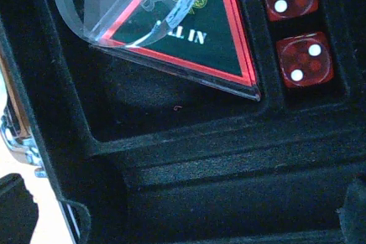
Q: Give me the side offset to the case at (191, 160), measured from the fingertips. Use mm.
A: 2 mm to the right
Q: The case at (191, 160): still ahead of the fingertips after they advance 20 mm in the direction they face? Yes or no?
A: Yes
